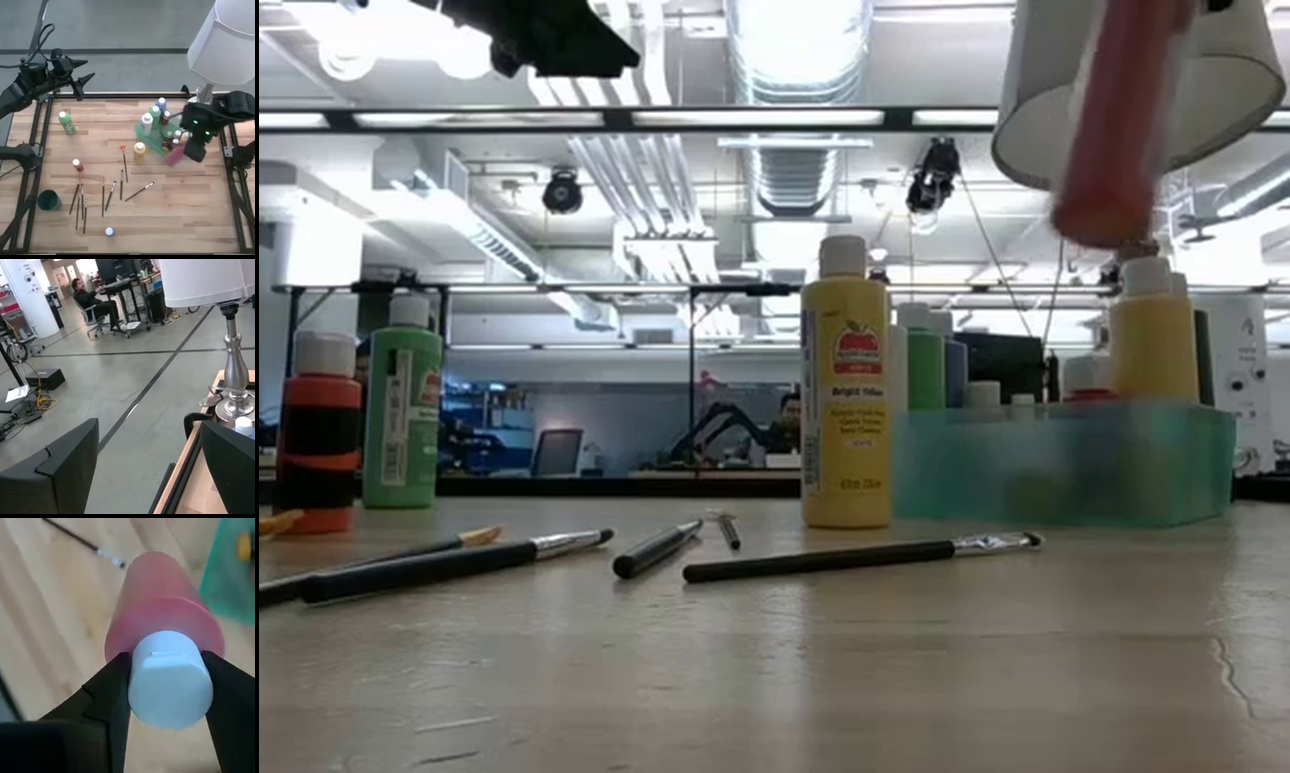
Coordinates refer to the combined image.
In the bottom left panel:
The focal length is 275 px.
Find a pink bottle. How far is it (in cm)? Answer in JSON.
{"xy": [159, 634], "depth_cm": 10.4}
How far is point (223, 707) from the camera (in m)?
0.082
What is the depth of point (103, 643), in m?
0.415
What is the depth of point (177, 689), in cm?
8.6
